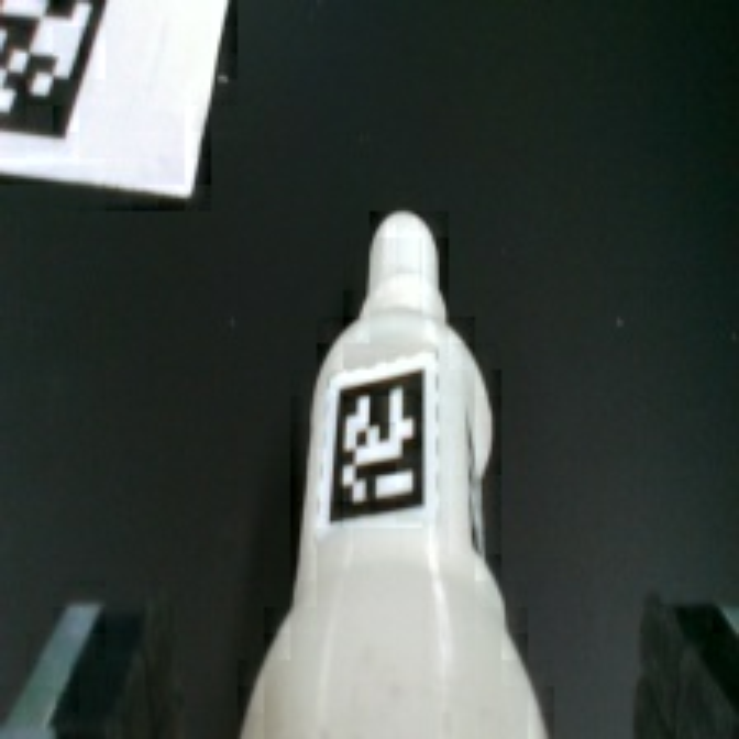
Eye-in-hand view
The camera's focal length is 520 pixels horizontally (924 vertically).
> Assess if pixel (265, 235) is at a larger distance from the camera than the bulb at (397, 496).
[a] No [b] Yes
b
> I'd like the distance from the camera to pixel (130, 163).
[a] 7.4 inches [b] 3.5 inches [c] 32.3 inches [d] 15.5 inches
a
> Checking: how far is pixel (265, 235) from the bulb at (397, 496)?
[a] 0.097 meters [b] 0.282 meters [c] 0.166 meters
a
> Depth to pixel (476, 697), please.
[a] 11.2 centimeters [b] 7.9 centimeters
b
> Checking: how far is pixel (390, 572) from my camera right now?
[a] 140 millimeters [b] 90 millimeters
b
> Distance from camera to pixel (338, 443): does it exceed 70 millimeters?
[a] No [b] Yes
b
